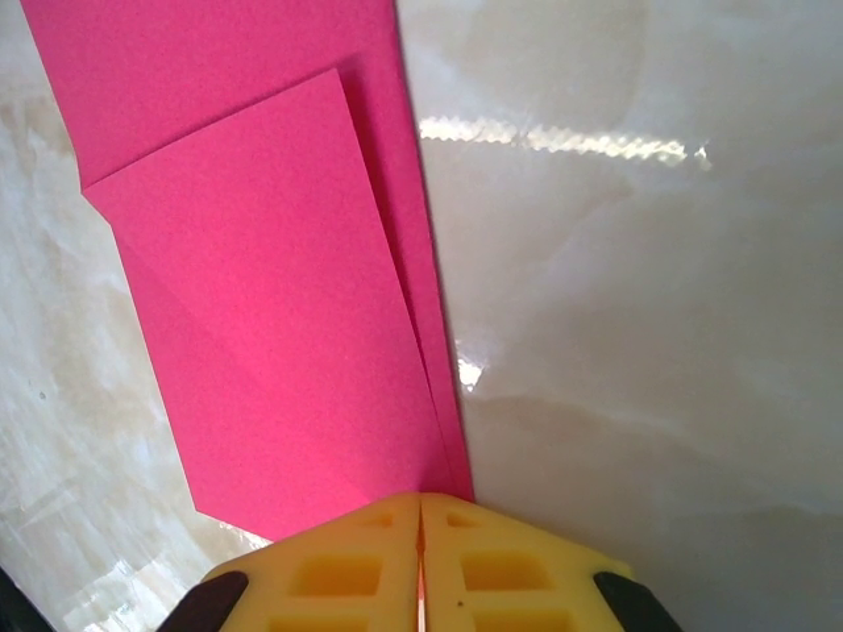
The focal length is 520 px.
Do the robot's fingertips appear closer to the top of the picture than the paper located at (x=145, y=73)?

no

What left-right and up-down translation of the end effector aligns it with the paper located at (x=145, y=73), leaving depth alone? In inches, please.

left by 2.1 and up by 2.9

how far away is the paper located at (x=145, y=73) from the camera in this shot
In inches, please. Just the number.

3.8

